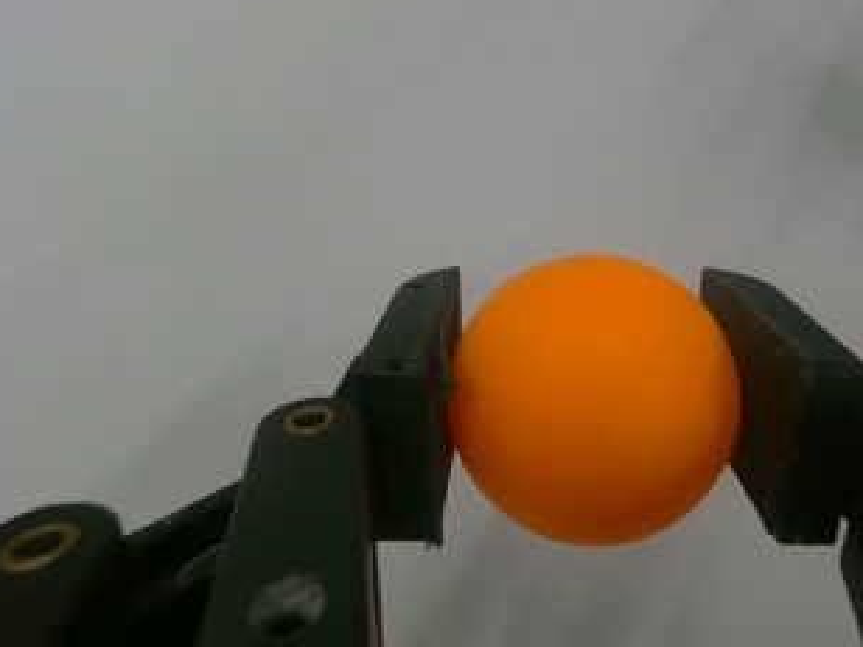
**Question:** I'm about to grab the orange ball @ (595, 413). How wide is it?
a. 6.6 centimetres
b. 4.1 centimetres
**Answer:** b.

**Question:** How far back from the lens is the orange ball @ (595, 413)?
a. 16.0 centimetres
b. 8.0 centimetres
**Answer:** b.

